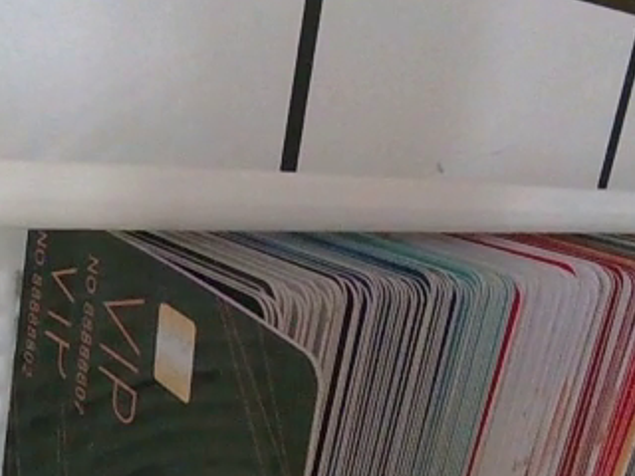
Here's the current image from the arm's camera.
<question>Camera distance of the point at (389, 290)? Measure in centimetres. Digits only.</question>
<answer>10.6</answer>
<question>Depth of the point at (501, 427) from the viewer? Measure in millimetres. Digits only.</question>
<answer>127</answer>
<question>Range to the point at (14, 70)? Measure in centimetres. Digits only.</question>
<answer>12.5</answer>
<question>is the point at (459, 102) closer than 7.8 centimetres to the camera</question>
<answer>No.</answer>
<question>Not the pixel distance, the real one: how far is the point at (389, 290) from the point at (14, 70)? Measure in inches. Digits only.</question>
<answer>2.8</answer>
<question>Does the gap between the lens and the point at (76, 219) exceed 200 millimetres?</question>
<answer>No.</answer>
